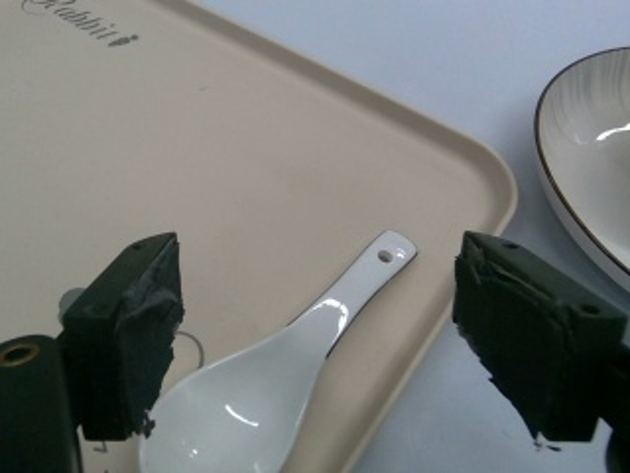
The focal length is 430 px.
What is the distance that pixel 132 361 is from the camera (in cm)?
7.0

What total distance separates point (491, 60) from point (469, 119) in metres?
0.06

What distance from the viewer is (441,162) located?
8.90 inches

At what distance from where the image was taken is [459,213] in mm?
209

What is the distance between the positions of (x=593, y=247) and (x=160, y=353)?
0.17m

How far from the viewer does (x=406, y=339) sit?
17.3 cm

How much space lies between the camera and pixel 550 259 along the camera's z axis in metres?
0.20

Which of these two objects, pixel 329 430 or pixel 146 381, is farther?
pixel 329 430

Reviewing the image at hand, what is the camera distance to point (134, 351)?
7.1cm

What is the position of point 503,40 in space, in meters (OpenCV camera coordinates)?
(0.126, -0.132, 0.296)

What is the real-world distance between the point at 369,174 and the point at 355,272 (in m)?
0.06

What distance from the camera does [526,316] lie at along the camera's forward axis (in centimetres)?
7.9

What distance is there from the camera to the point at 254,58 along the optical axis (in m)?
0.27

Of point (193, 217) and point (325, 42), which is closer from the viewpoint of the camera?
point (193, 217)

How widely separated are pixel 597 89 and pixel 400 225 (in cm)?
13.9

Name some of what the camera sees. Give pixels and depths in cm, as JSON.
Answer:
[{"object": "beige tray", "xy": [111, 148], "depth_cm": 22.0}, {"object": "white ceramic spoon", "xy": [280, 375], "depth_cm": 15.3}, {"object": "saucer", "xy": [593, 178], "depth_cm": 22.1}]

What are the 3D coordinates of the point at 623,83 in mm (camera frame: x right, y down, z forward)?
(167, -83, 244)

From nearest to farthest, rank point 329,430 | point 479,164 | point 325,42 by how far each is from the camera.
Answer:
point 329,430 → point 479,164 → point 325,42
